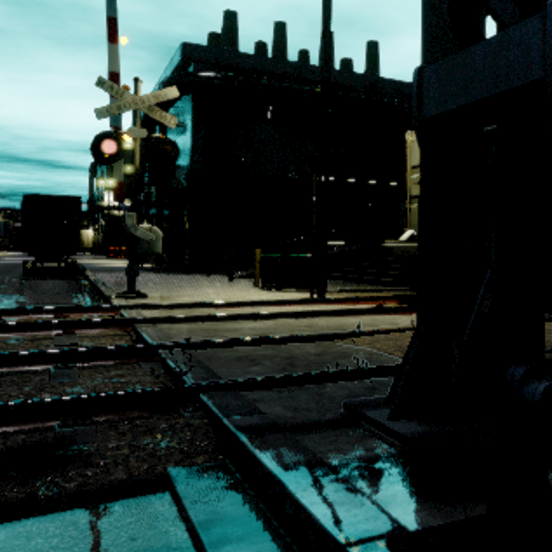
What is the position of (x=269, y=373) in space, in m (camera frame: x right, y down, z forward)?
(-0.03, 0.92, 5.50)

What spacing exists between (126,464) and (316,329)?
4981 millimetres

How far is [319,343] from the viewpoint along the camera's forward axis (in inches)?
284

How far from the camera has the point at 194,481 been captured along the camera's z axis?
3489 mm

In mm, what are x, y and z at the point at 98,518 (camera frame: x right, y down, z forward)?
(-928, 1283, 3218)

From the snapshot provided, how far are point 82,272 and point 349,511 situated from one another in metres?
26.9

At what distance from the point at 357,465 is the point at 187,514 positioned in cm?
94

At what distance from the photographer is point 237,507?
3.13 metres

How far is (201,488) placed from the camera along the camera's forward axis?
133 inches

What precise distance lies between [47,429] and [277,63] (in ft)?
83.7

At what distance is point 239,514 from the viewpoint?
120 inches

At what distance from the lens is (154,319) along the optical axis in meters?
8.94

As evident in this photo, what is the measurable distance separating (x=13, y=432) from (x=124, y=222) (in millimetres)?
9423

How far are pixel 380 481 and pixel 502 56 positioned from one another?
216 cm

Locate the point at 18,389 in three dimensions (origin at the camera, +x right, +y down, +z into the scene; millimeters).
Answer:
(-2344, 1019, 5537)

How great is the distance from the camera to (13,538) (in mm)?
3023

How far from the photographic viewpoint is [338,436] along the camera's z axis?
3.66 metres

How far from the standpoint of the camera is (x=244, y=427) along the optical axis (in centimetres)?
378
